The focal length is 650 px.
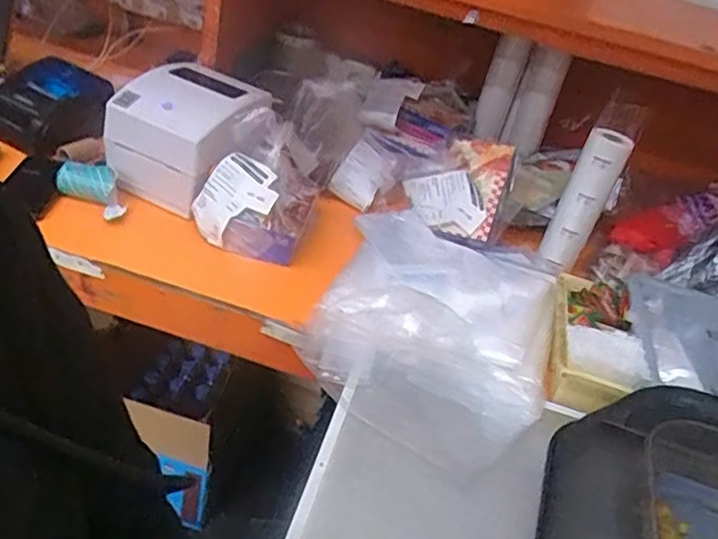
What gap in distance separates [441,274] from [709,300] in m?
0.417

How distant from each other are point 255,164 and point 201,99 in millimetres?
154

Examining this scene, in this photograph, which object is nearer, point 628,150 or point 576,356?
point 576,356

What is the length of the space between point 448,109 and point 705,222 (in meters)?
0.529

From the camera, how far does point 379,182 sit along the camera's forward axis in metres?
1.194

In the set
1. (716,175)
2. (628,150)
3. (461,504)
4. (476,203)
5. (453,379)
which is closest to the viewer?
(461,504)

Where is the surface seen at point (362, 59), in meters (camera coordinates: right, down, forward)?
(0.009, -0.478, 1.475)

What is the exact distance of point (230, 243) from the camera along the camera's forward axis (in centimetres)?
96.5

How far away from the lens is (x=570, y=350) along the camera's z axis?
82.8cm

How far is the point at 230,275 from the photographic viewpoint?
38.66 inches

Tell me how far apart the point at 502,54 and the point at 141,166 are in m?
0.664

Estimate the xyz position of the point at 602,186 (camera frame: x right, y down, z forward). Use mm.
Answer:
(369, -126, 983)

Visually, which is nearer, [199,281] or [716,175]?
[199,281]

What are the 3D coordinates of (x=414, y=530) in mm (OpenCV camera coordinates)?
(54, 253, 630)

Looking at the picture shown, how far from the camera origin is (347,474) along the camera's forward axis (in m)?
0.665

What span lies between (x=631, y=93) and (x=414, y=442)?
66.9 centimetres

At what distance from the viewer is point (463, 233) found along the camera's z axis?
1067mm

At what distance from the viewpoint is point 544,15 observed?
0.970 m

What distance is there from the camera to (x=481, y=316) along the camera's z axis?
35.37 inches

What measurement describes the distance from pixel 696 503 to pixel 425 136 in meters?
0.811

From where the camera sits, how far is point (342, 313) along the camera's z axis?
0.797m

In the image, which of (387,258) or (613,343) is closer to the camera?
(613,343)

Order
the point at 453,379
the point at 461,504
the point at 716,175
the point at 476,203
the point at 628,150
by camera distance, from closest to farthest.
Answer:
1. the point at 461,504
2. the point at 453,379
3. the point at 628,150
4. the point at 476,203
5. the point at 716,175
